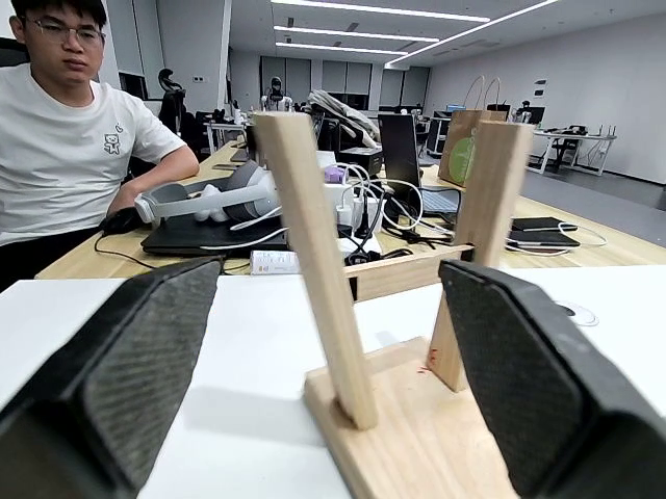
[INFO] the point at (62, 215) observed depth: 0.89 m
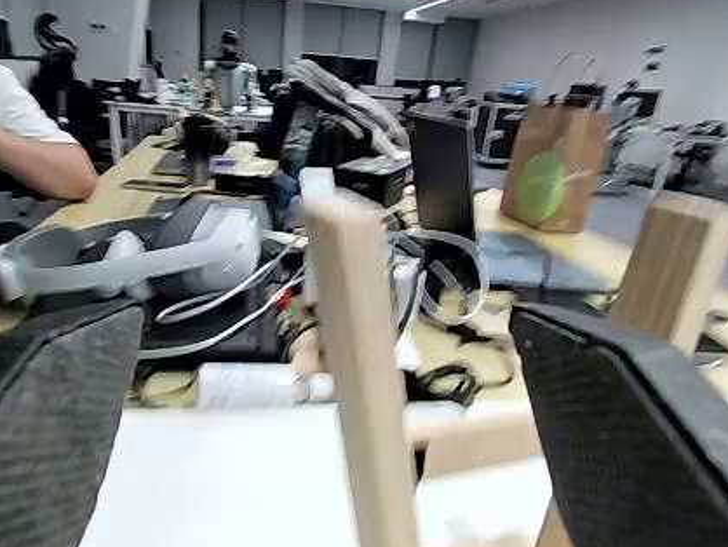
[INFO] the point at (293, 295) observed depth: 0.69 m
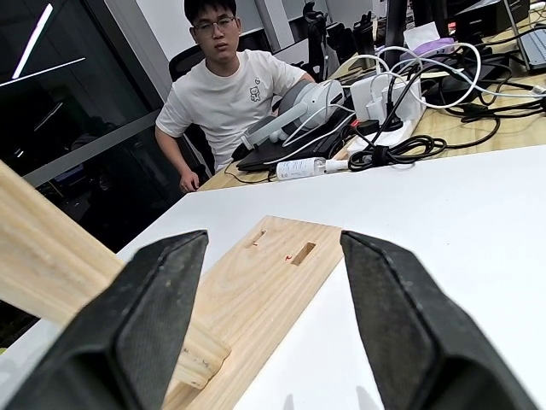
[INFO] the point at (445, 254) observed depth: 0.25 m
